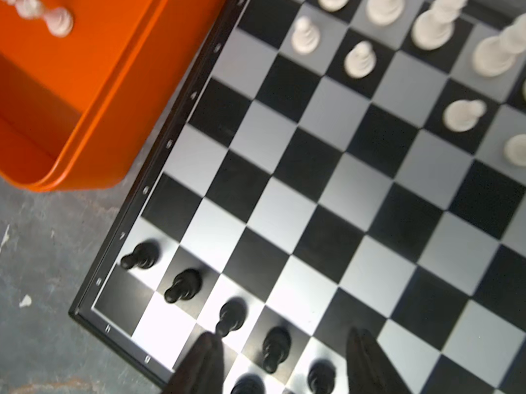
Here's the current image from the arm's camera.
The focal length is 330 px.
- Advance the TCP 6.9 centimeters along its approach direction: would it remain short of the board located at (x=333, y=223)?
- Yes.
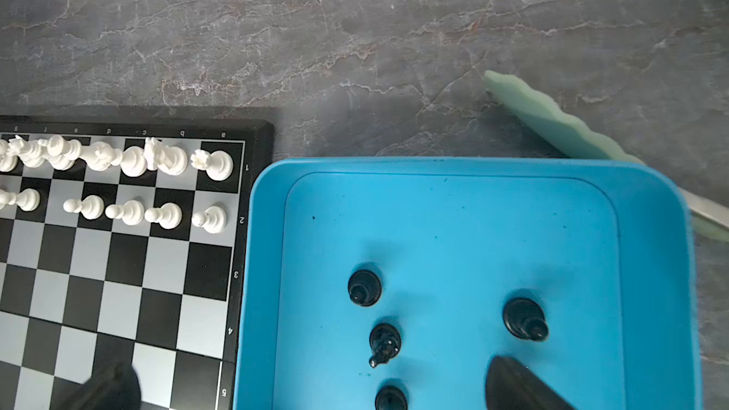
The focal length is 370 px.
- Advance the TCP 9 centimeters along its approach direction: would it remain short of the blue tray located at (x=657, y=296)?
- No.
